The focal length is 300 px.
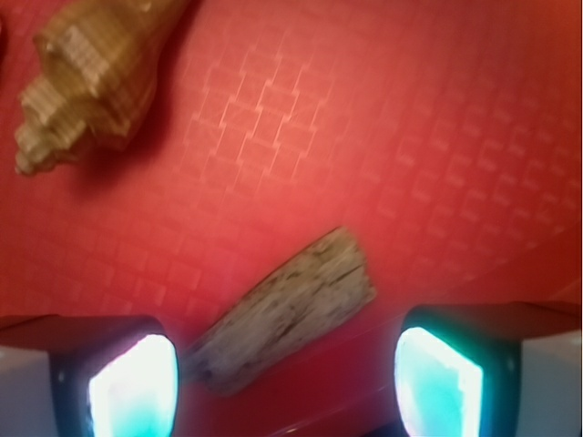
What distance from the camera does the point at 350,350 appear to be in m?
0.088

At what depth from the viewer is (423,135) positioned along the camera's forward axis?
0.290 ft

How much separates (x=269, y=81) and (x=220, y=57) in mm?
16

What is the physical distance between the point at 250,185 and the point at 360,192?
0.107 feet

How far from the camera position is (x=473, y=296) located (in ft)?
0.284

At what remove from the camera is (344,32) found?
88mm

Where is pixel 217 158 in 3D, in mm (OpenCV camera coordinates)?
(-18, -19, 88)

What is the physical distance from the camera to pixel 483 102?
88 mm

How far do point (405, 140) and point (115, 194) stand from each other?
0.290 ft

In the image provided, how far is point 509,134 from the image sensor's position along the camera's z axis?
0.289 feet

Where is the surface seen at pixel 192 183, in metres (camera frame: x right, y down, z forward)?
(-0.025, -0.012, 0.089)

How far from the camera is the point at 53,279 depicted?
8.9 cm

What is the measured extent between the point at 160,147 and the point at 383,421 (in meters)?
0.099

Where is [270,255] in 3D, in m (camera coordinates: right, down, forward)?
(-0.002, 0.010, 0.089)

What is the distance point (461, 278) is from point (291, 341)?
0.055 metres

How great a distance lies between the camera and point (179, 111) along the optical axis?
3.47 inches

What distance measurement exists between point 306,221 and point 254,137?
0.029 m

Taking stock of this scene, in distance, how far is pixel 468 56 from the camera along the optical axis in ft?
0.288
